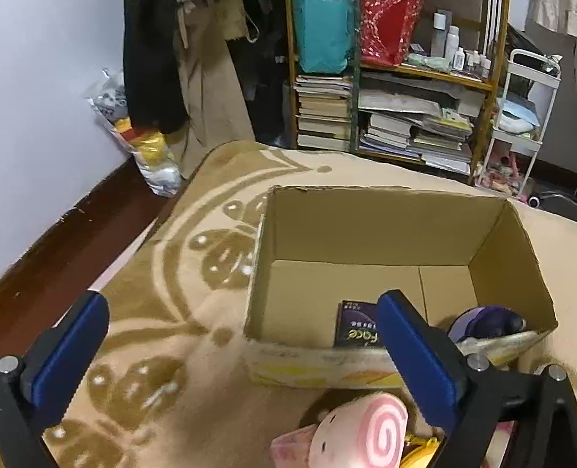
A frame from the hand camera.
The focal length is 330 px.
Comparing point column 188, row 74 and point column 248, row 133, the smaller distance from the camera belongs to point column 188, row 74.
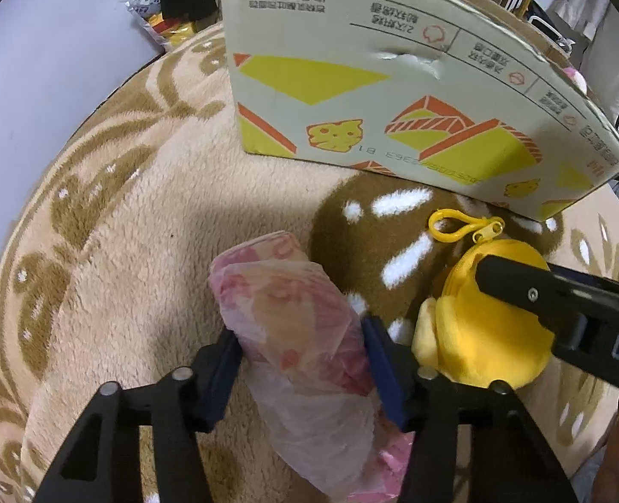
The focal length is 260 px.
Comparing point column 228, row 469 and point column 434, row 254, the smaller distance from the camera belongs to point column 228, row 469.
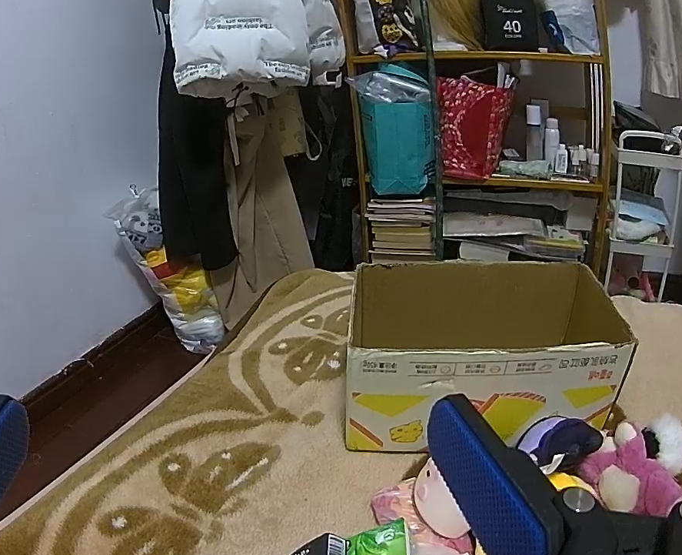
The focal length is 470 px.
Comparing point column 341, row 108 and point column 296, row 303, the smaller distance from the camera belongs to point column 296, row 303.
